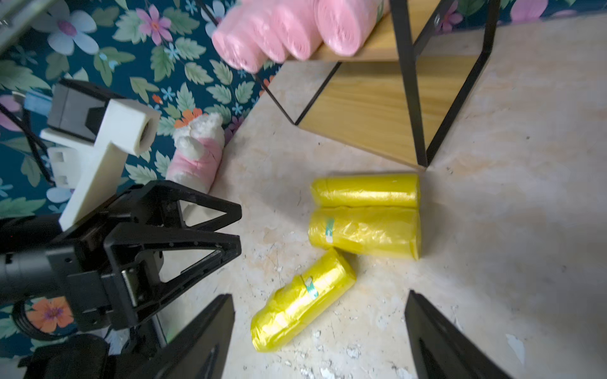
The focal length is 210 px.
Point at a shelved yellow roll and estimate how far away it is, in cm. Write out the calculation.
Pixel: (393, 190)
Opposite edges: (310, 189), (419, 190)
Size in pixels = sqrt((419 - 310)^2 + (190 - 189)^2) = 109 px
Physical size: about 13.9 cm
Distance = focal length * physical size / size in pixels = 210 * 13.9 / 109 = 26.8 cm
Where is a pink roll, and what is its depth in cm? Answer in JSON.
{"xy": [346, 19], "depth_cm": 16.5}
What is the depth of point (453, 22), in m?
0.405
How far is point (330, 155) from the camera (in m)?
0.395
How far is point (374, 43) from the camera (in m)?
0.181
